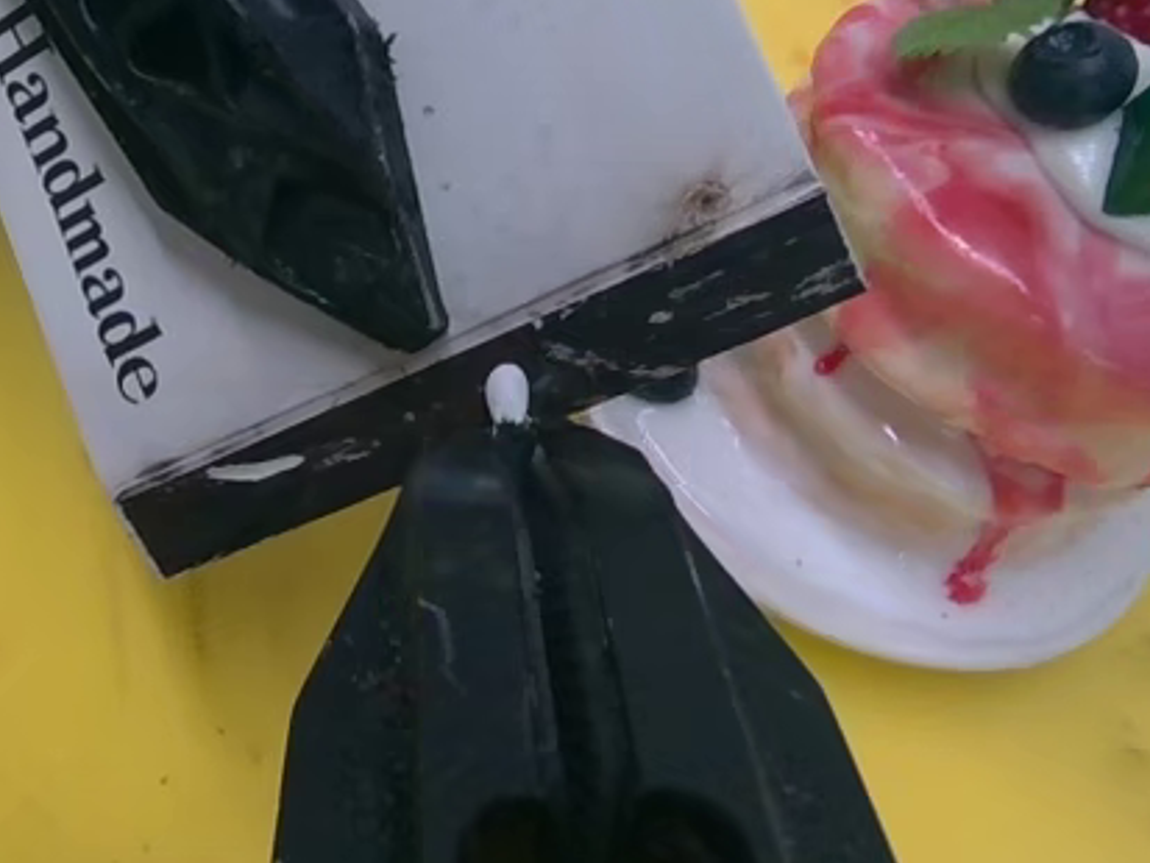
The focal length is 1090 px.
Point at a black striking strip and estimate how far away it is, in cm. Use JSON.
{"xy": [786, 268], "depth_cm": 10.4}
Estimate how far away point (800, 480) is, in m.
0.176
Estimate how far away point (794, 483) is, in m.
0.177
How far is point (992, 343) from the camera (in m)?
0.146
